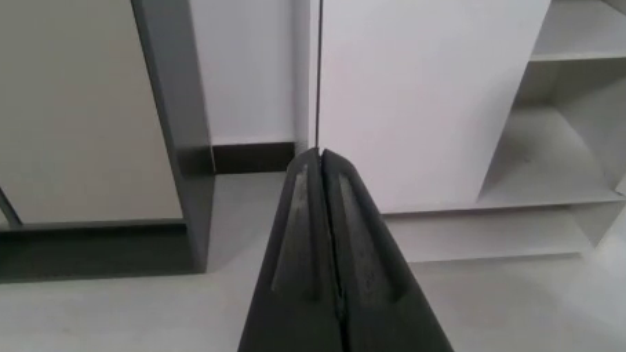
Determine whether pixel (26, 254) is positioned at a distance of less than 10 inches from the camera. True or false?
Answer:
false
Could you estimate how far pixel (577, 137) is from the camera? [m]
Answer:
approximately 0.668 metres
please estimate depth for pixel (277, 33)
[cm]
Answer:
approximately 63.0 centimetres
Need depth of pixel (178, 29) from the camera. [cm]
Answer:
approximately 51.4 centimetres
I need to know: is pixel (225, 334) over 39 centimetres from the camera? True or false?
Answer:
true
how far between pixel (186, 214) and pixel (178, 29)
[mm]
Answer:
approximately 216 millimetres
